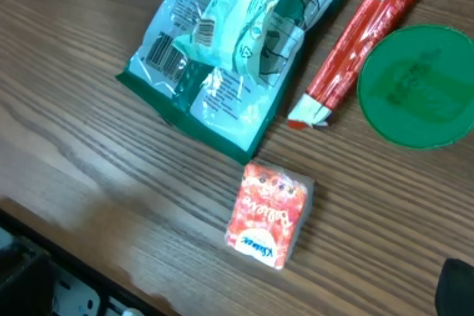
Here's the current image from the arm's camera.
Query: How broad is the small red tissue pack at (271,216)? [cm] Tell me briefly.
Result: It's about 5.5 centimetres across.
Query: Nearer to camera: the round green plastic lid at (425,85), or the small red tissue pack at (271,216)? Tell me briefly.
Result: That's the round green plastic lid.
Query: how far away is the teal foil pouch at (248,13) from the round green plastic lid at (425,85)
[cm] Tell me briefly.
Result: About 12.9 centimetres, straight-line.
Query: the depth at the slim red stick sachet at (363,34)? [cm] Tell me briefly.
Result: Maybe 28.7 centimetres.
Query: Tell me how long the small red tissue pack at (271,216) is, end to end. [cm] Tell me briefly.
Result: I'd say 7.8 centimetres.
